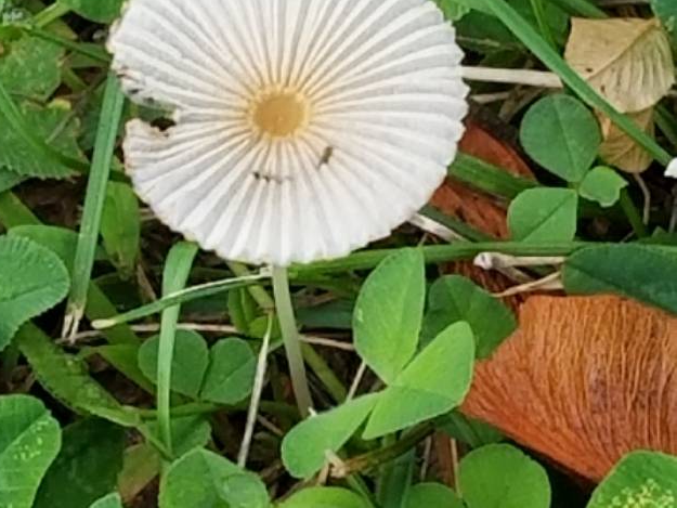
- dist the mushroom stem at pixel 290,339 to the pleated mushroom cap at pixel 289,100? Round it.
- approx. 3 cm
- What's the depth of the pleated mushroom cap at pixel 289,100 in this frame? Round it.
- approx. 20 cm
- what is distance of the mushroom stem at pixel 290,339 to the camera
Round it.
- approx. 22 cm
